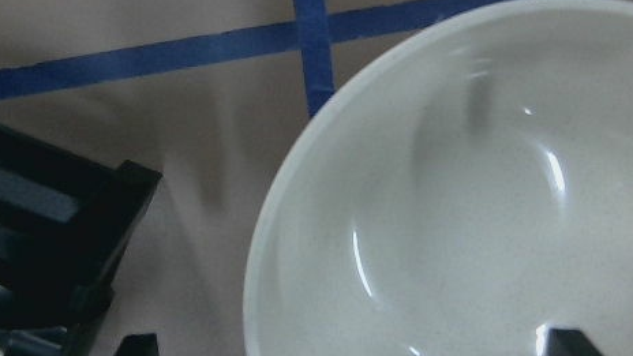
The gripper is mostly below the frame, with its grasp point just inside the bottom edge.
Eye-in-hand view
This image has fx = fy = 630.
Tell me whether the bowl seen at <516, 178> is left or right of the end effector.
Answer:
Pretty sure it's right.
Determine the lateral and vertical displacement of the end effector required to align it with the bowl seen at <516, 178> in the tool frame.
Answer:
Move the gripper 6.2cm to the right and 3.0cm up.
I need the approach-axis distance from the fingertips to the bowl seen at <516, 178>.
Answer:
6.4cm more.
